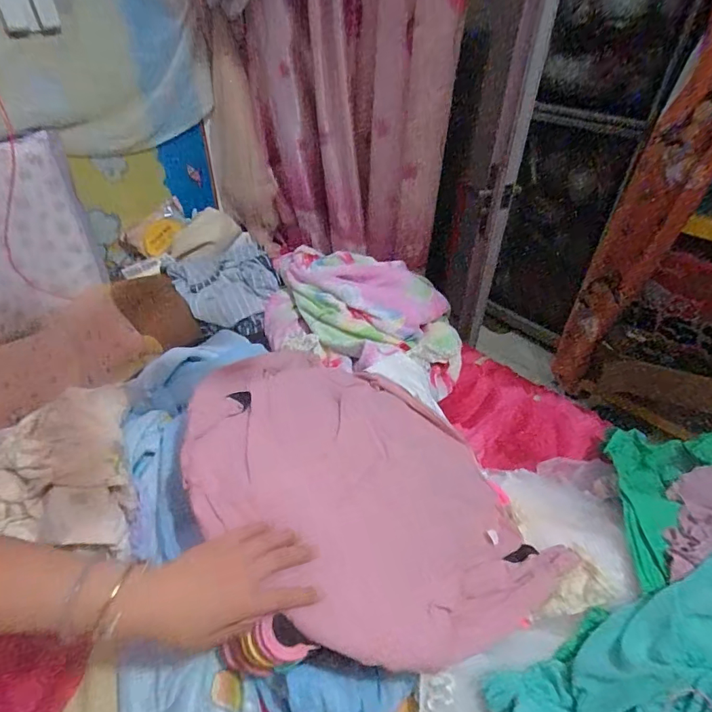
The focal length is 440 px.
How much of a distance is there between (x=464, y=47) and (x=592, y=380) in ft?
4.011

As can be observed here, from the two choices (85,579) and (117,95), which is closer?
(85,579)

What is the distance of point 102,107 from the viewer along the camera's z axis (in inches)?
39.43

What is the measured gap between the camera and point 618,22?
1.299 m

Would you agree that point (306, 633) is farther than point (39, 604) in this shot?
Yes

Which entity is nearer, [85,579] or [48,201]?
[85,579]

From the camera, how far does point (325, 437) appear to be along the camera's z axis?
55.3 cm

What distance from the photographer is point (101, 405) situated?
633 mm

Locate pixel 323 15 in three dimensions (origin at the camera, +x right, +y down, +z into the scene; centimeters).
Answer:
(-6.3, -66.9, 86.9)

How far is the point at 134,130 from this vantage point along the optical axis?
1044 mm

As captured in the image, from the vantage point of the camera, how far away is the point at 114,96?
0.987 m

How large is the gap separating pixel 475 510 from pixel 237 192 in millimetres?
1041

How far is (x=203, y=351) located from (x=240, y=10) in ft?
2.587

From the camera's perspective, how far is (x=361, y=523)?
0.494m

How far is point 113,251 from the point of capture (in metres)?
1.155

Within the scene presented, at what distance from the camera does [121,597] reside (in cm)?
35.3

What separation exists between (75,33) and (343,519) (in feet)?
3.403

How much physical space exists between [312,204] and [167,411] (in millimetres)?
761

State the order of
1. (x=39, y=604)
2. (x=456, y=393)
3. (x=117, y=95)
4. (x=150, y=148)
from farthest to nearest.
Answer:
(x=150, y=148)
(x=117, y=95)
(x=456, y=393)
(x=39, y=604)

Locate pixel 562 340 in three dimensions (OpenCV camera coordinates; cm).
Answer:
(80.4, -6.2, 171.8)

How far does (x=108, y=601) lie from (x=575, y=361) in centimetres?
169.0

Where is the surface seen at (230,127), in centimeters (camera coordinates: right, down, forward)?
(-33.2, -60.4, 116.4)

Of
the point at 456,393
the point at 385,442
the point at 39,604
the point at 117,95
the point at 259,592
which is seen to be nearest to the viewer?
the point at 39,604
